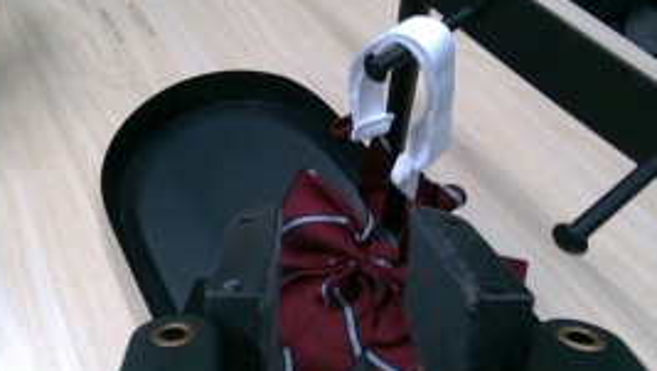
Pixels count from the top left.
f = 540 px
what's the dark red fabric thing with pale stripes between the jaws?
A striped bow tie

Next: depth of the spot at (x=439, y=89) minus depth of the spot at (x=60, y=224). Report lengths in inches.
roughly -6.7 inches

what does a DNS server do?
Translates domain names into IP addresses

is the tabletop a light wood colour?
Yes, pale wood grain

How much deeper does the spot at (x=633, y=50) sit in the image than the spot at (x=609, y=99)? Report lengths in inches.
roughly 11.3 inches

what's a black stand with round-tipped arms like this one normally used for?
Hanging small accessories or jewellery

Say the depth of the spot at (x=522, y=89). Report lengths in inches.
roughly 15.9 inches

